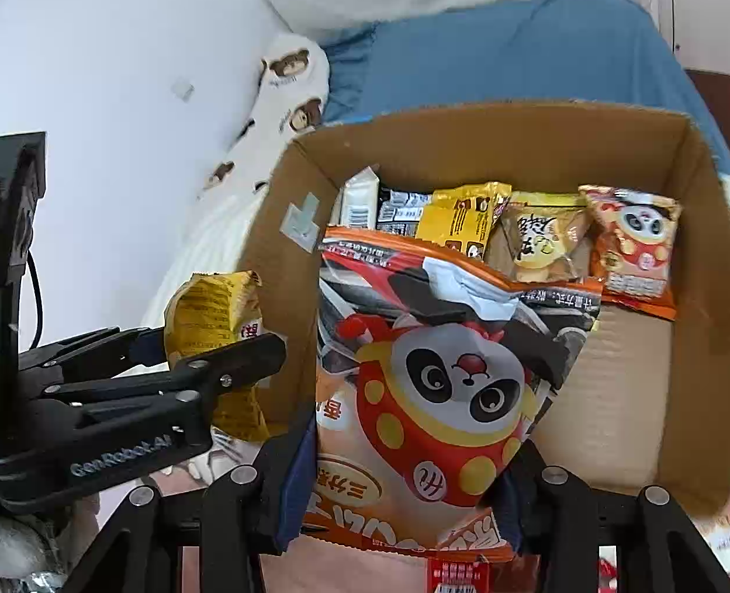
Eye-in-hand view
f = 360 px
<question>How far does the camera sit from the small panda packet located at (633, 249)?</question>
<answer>195 millimeters</answer>
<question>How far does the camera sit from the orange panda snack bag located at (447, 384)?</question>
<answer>77 millimeters</answer>
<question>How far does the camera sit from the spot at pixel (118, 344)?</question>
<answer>158 millimeters</answer>
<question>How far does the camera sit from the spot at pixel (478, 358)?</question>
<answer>74 millimeters</answer>
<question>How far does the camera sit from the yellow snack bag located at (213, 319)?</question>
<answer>175 millimeters</answer>
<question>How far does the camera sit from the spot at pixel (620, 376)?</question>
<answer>213 millimeters</answer>
